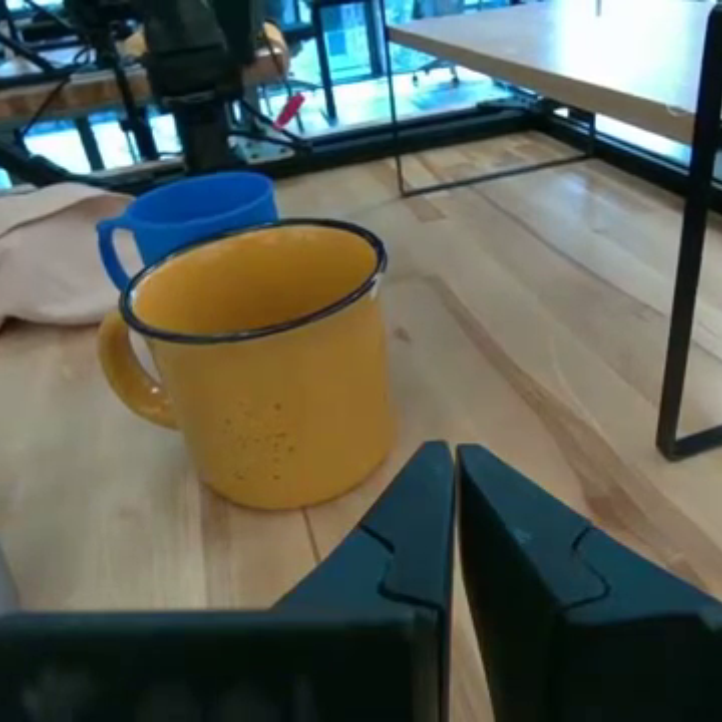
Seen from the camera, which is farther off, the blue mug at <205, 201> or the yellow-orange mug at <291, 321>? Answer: the blue mug
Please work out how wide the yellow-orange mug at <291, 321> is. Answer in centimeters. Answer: roughly 12.9 cm
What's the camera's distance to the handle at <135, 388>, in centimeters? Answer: roughly 29.9 cm
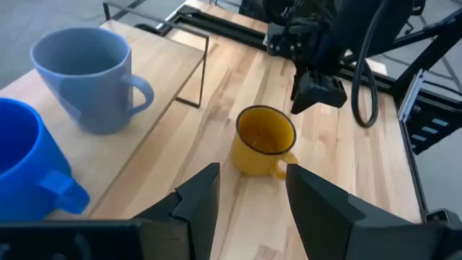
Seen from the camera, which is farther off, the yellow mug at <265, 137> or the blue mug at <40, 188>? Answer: the yellow mug
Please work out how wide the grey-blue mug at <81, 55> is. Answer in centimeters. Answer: roughly 8.5 cm
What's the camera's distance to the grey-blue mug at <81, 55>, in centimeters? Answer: roughly 25.7 cm
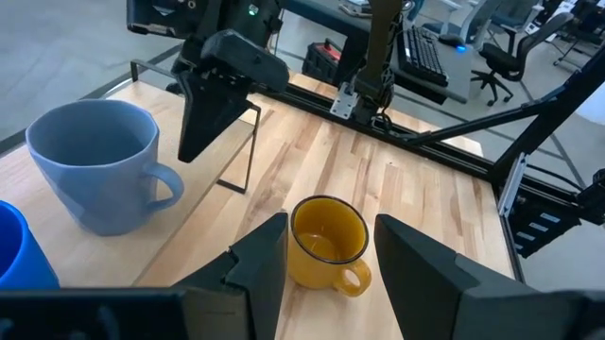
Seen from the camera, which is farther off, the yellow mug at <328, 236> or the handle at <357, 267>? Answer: the yellow mug
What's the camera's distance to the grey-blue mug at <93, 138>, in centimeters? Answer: roughly 26.3 cm
